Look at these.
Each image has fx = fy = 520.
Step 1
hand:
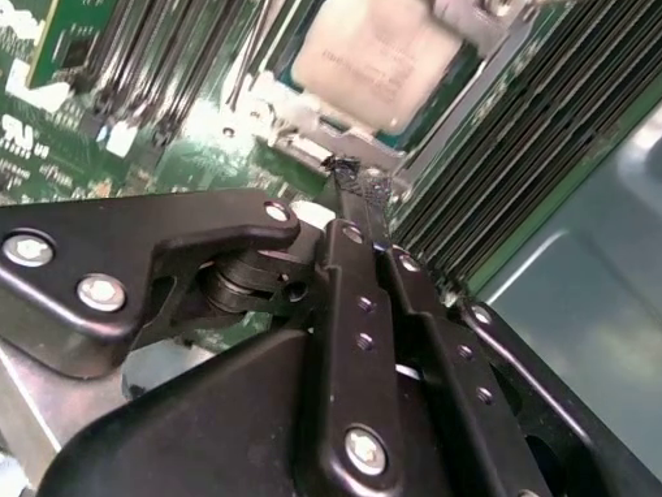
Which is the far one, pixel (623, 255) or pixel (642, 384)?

pixel (623, 255)

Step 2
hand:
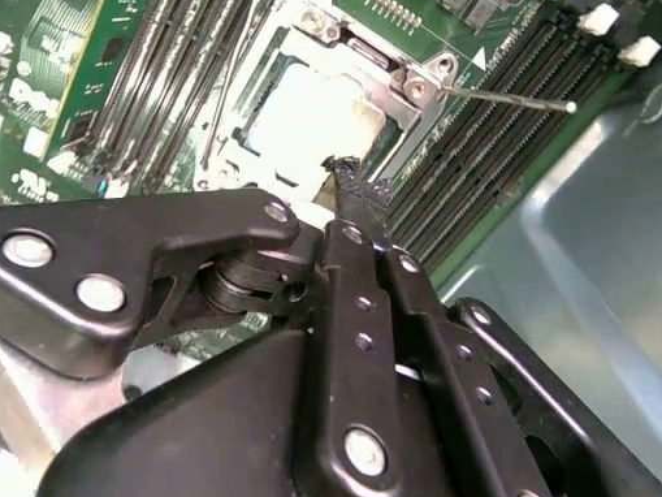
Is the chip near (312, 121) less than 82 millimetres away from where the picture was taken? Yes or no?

no

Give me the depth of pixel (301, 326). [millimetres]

about 101 millimetres

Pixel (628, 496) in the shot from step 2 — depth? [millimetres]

about 85 millimetres

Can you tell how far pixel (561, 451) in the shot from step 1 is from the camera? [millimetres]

about 99 millimetres

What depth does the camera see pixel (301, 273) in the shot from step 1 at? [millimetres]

about 115 millimetres

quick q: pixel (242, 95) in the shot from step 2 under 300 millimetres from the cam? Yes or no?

yes

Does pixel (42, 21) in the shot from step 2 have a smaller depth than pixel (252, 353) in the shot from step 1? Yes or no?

no

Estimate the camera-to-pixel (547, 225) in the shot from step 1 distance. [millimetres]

about 199 millimetres

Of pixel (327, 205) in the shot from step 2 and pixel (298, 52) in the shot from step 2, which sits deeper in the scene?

pixel (298, 52) in the shot from step 2

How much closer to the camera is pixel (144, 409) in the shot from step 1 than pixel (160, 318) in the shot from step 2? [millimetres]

33 millimetres

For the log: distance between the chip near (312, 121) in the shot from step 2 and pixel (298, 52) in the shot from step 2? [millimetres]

about 26 millimetres

